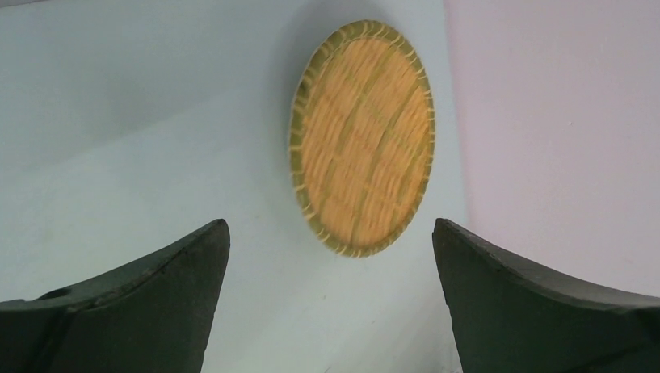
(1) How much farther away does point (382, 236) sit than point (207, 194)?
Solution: roughly 4.0 in
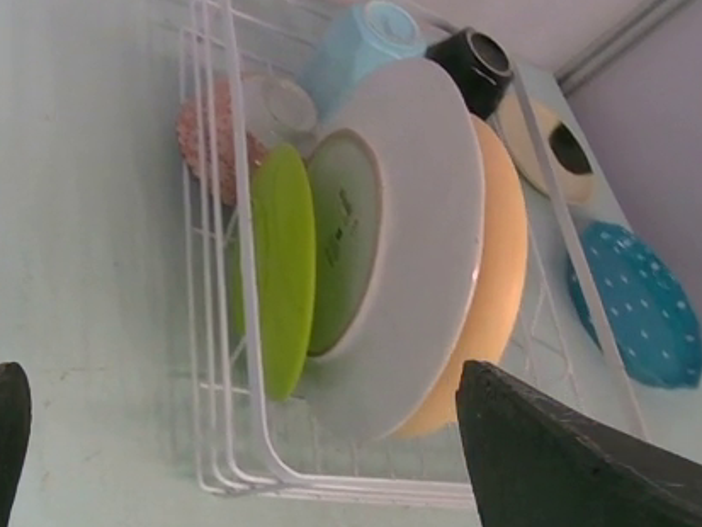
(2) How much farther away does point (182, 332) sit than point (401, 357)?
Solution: roughly 4.3 in
